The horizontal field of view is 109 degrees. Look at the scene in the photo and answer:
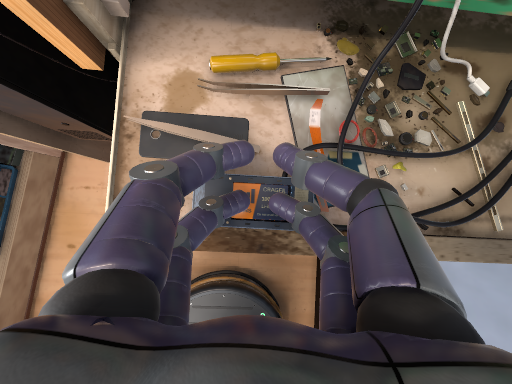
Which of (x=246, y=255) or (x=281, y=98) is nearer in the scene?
(x=281, y=98)

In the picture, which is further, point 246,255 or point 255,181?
point 246,255

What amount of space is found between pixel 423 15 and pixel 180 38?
27.6 centimetres

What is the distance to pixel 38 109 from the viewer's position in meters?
0.467

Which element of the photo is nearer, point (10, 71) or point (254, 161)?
point (254, 161)

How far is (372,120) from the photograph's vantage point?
200mm

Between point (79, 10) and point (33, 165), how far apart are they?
1.119 meters

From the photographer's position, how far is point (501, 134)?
21.2 cm

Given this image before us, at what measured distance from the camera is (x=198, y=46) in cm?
19.5

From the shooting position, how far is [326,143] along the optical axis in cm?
19.0

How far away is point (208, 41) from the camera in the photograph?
0.642ft

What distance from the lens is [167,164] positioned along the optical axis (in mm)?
91

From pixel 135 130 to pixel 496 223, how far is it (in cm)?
40.0

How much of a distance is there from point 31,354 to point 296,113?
0.213 meters

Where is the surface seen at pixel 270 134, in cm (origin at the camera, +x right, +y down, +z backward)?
(1.5, -6.1, -19.5)

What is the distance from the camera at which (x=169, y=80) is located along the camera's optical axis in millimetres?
191

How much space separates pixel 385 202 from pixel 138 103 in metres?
0.227

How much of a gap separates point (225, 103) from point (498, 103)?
0.313m

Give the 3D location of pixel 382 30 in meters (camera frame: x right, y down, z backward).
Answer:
(0.141, -0.180, -0.205)

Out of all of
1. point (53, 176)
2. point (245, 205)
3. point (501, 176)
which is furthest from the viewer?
point (53, 176)

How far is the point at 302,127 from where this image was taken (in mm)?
195

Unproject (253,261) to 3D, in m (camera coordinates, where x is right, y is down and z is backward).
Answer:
(-0.014, 0.387, -1.026)

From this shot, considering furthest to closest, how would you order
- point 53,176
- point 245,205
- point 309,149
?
1. point 53,176
2. point 309,149
3. point 245,205
